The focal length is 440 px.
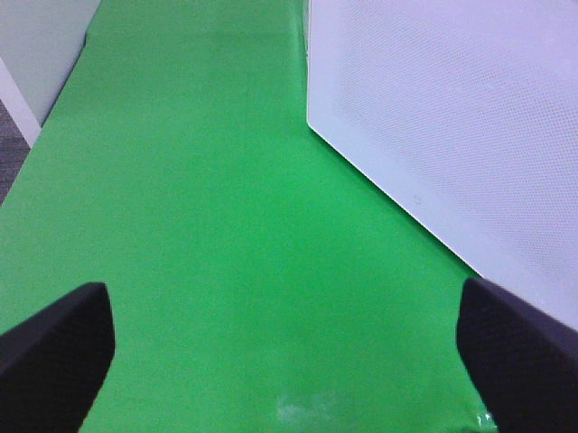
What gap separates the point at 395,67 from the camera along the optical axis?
1.265 feet

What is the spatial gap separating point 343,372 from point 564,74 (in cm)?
26.3

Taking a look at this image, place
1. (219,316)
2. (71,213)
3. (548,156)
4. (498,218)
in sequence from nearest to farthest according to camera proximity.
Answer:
1. (548,156)
2. (498,218)
3. (219,316)
4. (71,213)

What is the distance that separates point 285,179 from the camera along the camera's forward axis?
20.13 inches

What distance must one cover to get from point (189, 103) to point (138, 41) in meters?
0.199

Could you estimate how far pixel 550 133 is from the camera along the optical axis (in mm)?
292

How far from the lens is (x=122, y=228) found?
0.470m

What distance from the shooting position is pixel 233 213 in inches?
18.87

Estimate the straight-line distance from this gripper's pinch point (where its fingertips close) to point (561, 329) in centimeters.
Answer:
6.3

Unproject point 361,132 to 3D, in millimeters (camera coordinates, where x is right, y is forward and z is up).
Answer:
(79, 470, 68)

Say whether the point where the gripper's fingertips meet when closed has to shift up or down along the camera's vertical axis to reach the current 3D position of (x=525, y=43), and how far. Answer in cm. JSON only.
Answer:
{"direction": "up", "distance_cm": 12.7}

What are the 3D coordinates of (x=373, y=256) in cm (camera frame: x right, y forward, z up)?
(8.5, 43.7, -5.9)

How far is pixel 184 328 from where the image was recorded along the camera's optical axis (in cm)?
39.1

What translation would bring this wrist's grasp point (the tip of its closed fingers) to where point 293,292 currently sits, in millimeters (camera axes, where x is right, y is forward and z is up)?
(6, 292, -57)

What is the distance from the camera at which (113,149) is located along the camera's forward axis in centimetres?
55.5

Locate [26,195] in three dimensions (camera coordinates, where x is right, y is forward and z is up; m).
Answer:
(-0.292, 0.505, 0.002)

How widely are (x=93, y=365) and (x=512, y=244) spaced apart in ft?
1.119

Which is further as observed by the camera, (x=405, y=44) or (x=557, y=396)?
(x=405, y=44)

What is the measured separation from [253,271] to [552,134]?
27.1 centimetres

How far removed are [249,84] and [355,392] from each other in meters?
0.441

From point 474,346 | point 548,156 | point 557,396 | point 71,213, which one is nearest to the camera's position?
point 557,396

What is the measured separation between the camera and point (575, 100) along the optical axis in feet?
0.882

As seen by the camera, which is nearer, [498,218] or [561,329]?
[561,329]

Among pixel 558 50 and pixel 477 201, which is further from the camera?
pixel 477 201

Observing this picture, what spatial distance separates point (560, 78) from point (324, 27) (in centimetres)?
23.4

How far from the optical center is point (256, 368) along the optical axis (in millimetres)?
366

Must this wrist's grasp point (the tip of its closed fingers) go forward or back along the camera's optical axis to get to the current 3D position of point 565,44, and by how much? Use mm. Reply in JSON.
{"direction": "forward", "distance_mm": 139}
